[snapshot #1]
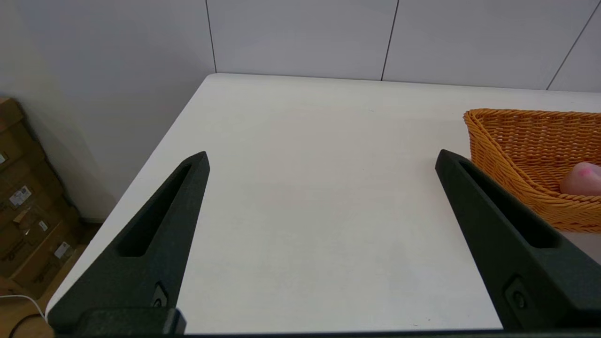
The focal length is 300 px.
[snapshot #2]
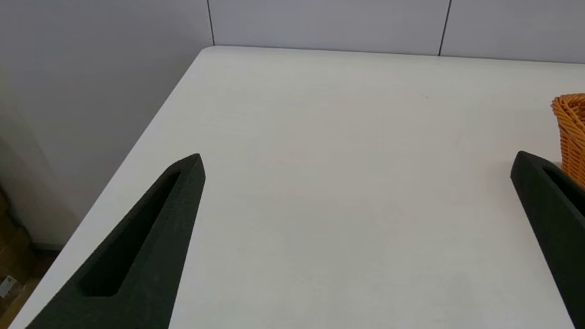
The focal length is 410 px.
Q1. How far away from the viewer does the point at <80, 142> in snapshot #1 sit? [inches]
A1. 33.0in

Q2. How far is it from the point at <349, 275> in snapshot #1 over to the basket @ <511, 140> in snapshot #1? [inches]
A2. 13.3in

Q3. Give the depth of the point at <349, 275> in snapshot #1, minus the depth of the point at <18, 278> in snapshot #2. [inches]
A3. -31.5in

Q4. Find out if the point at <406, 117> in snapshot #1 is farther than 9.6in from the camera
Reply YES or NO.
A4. YES

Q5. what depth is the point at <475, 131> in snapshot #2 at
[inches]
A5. 20.4in

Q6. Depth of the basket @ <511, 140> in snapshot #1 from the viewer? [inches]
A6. 18.0in

